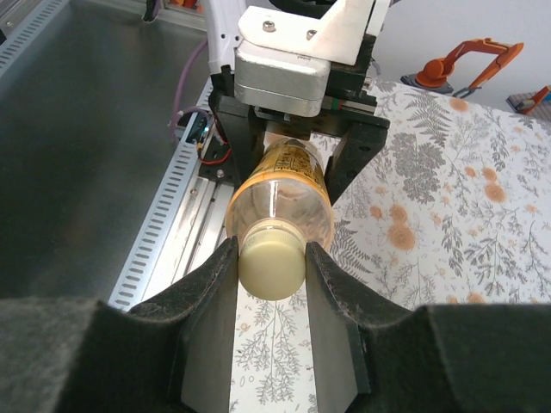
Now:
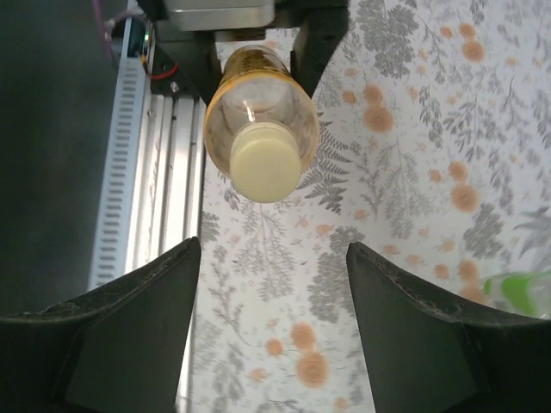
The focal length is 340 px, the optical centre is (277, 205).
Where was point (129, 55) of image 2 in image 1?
[187, 141]
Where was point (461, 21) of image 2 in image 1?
[484, 166]
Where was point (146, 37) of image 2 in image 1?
[206, 129]
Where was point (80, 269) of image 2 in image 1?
hidden
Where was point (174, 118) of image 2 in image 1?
[213, 200]
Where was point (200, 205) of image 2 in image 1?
hidden
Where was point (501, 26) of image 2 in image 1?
[521, 176]
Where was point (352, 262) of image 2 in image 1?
on the gripper
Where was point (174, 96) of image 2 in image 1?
[217, 181]
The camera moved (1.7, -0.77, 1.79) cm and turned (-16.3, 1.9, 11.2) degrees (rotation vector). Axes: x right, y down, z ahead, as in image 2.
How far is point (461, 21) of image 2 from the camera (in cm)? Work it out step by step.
In image 1: (484, 166)
Lens distortion: small
Corrected for the turn = (484, 166) rotated by (16.3, -1.9, -11.2) degrees = (465, 21)
Parallax in x = 465 - 461 = 4 px, too small to triangulate
Estimated depth: about 57.6 cm
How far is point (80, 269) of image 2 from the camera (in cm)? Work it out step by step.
In image 1: hidden, so can't triangulate
Estimated depth: about 42.4 cm
